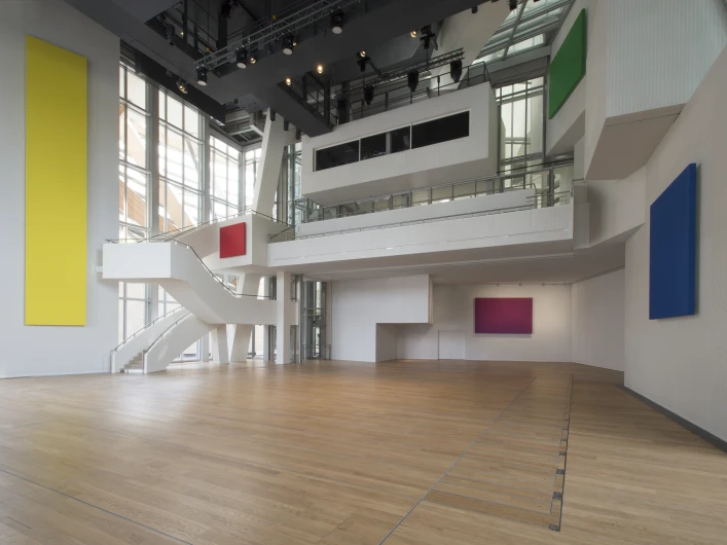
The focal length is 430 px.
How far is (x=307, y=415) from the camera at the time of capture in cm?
684

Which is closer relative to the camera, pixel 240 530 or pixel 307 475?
pixel 240 530

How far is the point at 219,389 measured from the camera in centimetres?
983

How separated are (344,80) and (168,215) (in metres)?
9.43

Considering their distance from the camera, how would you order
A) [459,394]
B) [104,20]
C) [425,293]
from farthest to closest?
[425,293] → [104,20] → [459,394]

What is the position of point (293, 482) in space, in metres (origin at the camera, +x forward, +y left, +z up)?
(3.85, 0.62, -1.87)

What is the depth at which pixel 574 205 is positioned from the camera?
11.0 m

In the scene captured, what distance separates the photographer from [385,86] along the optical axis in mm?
18035

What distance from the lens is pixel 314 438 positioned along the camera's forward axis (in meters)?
5.41

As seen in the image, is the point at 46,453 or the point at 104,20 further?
the point at 104,20

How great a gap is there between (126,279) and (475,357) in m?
14.2

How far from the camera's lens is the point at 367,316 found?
18501 mm

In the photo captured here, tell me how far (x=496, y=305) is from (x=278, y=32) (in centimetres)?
1355

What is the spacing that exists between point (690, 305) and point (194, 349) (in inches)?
745

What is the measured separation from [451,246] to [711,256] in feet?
22.8

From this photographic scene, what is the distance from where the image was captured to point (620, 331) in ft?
47.3

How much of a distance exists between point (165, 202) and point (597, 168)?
1648 cm

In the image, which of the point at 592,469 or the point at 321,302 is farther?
the point at 321,302

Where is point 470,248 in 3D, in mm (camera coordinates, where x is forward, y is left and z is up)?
(12074, -2982, 675)

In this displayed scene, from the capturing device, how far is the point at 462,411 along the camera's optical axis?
289 inches

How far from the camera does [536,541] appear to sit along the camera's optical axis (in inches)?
111

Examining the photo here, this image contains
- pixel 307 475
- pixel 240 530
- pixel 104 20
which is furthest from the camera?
pixel 104 20

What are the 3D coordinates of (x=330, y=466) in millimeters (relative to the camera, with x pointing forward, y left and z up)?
(4327, 330, -1941)
